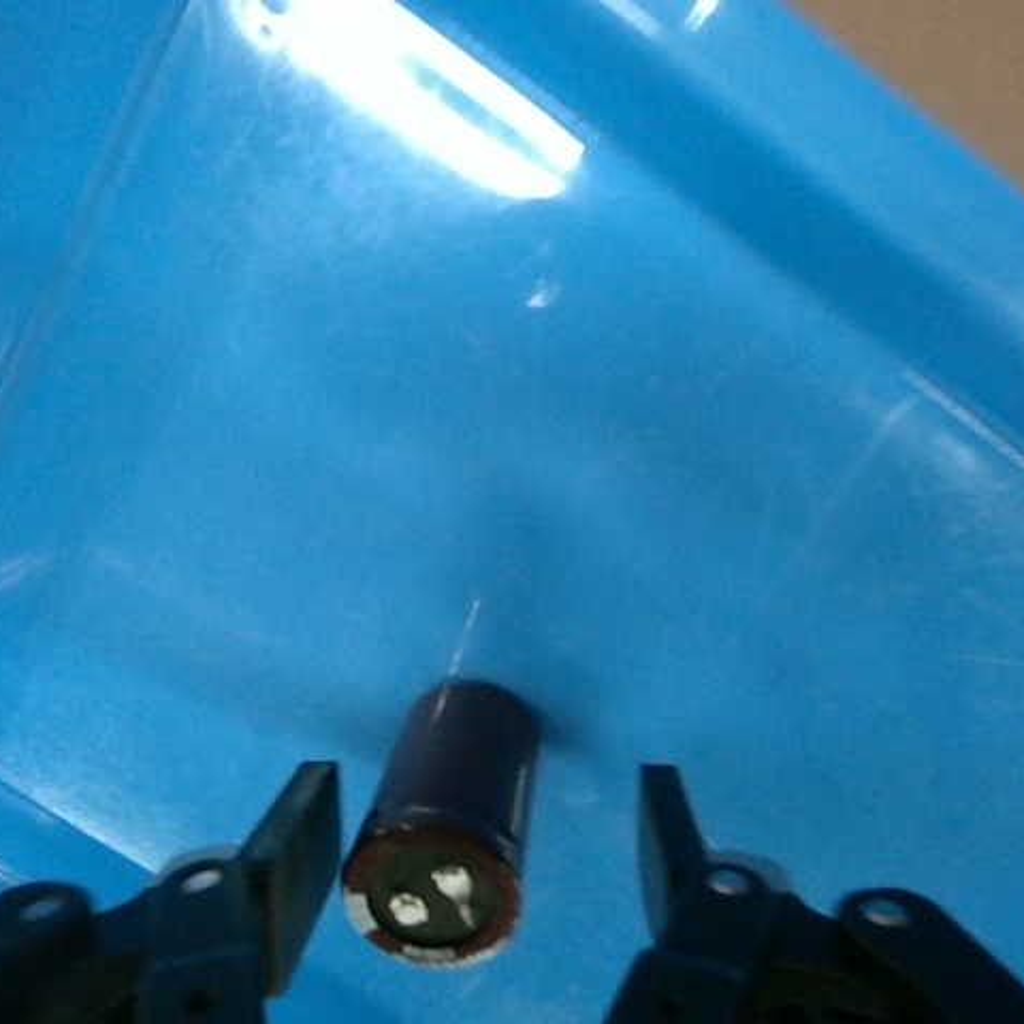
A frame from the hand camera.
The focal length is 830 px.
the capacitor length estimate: 52 millimeters.
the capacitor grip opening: 27 millimeters.
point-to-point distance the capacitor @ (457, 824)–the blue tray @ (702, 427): 81 millimeters.
